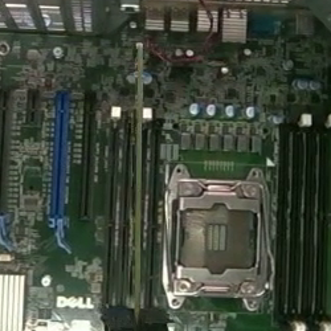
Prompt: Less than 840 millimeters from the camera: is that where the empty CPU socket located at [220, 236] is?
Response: Yes.

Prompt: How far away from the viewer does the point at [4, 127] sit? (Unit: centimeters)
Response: Around 36.3 centimeters.

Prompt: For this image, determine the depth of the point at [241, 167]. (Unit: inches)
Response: Its depth is about 15.3 inches.

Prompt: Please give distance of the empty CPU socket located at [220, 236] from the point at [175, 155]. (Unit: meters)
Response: 0.066 meters or so.

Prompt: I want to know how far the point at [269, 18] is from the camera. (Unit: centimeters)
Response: Maybe 37.6 centimeters.

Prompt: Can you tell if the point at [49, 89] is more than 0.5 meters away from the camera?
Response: No.

